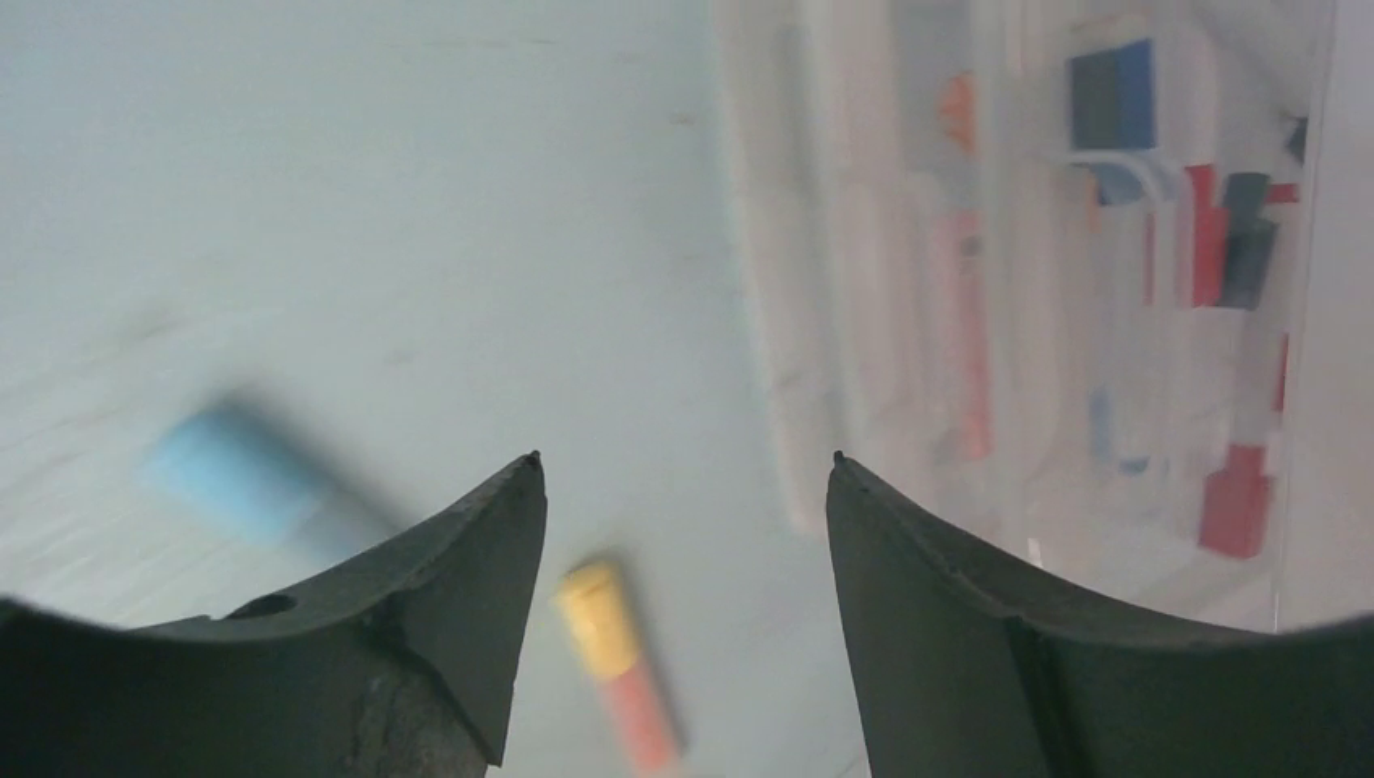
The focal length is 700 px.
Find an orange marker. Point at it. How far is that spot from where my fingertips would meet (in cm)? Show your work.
Where the fingertips would meet: pixel (685, 468), depth ≈ 14.9 cm
Orange marker: pixel (588, 592), depth ≈ 27.6 cm
Forward = object depth - fingertip depth = 27.6 - 14.9 = 12.7 cm
Right of the fingertips ≈ -4.0 cm
Down from the fingertips ≈ 6.3 cm
Total distance = sqrt(forward^2 + right^2 + down^2) = sqrt(12.7^2 + (-4.0)^2 + 6.3^2) = 14.7 cm
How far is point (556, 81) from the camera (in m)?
0.245
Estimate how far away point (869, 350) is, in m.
0.233
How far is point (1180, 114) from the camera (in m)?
0.145
